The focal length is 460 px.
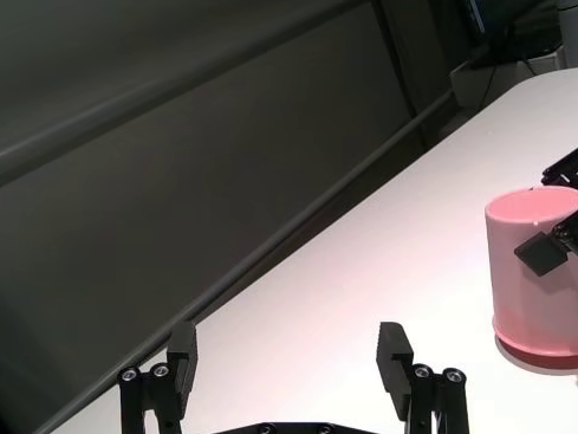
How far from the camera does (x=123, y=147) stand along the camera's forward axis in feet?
2.906

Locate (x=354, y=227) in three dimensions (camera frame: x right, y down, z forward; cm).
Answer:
(7.5, 1.2, 54.8)

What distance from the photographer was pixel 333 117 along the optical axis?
1275 millimetres

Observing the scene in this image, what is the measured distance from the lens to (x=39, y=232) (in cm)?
78.9

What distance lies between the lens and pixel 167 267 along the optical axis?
958 millimetres

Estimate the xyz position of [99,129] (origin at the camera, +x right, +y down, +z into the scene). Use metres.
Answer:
(-0.277, -0.128, 0.659)

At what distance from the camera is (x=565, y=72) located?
0.726 meters

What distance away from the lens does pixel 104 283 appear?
0.870 m

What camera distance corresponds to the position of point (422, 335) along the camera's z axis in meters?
0.349

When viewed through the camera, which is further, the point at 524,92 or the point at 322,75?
the point at 322,75

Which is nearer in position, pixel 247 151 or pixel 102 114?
pixel 102 114

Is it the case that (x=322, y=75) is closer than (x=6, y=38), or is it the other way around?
(x=6, y=38)

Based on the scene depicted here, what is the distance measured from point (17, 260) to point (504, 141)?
30.62 inches

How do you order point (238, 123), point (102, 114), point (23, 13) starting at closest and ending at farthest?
point (102, 114)
point (23, 13)
point (238, 123)

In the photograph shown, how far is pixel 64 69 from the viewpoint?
828mm

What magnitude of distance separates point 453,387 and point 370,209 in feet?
1.438

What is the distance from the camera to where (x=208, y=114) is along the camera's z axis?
3.332 feet

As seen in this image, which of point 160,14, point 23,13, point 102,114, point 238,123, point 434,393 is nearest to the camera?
point 434,393

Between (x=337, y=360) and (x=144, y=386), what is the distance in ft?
0.788

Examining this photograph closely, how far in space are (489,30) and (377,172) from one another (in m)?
0.448

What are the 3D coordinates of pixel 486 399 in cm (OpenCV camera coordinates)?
(11.7, 10.8, 28.2)

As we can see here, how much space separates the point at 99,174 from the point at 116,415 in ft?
1.850

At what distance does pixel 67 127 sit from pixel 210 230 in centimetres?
45.1
